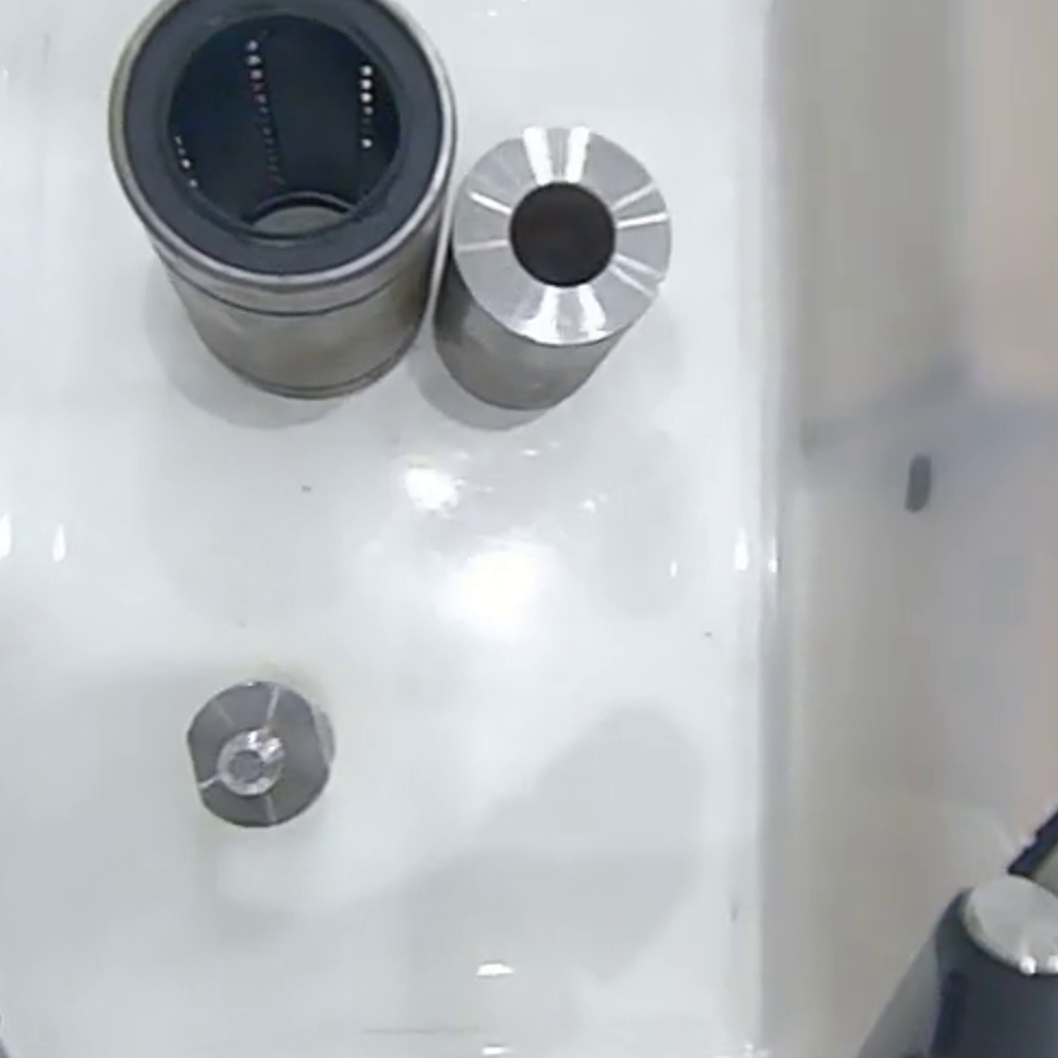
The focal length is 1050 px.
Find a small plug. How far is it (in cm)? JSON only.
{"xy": [262, 760], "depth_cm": 17.0}
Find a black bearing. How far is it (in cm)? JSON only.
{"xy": [286, 164], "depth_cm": 19.1}
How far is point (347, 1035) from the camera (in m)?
0.225
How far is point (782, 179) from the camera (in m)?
0.233
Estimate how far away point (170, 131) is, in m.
0.156
